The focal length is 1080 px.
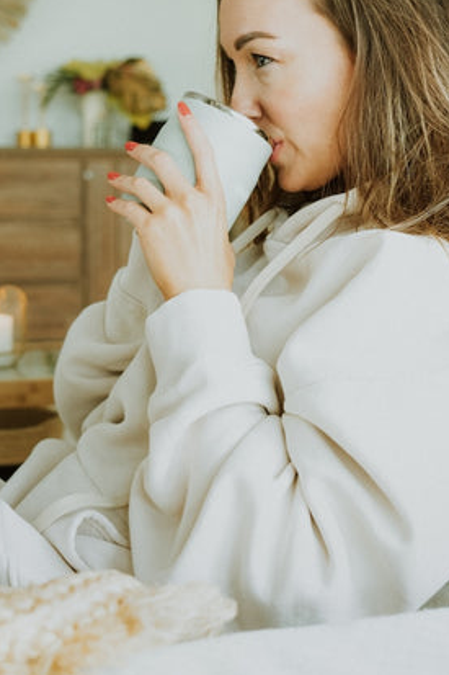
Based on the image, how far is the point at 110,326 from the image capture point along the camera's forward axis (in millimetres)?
1344

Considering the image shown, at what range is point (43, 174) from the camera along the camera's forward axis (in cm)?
507

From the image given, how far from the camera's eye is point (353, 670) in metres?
0.64

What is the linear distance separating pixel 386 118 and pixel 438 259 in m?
0.24

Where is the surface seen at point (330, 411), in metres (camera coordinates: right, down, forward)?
(0.08, 0.06, 0.85)

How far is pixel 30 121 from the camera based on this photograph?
554cm

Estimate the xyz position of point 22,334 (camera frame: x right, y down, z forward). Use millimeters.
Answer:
(-546, -9, 2898)

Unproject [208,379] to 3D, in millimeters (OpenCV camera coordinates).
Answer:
(-14, 36, 921)

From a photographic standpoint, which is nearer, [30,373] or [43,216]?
[30,373]

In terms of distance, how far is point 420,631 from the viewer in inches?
26.9

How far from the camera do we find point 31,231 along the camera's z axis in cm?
509

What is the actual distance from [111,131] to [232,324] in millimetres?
4698

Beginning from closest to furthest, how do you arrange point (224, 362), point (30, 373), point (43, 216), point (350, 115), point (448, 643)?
point (448, 643), point (224, 362), point (350, 115), point (30, 373), point (43, 216)

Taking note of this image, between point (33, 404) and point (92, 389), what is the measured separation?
1.21m

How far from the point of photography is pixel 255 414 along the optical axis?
93 centimetres

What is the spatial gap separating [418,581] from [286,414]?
6.9 inches

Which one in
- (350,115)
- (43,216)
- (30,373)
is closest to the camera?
(350,115)

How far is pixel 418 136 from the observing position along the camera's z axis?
1.11 meters

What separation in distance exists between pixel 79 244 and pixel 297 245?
4.16 metres

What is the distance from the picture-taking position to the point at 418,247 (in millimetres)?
937

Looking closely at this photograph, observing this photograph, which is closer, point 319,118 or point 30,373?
point 319,118

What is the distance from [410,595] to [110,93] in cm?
478
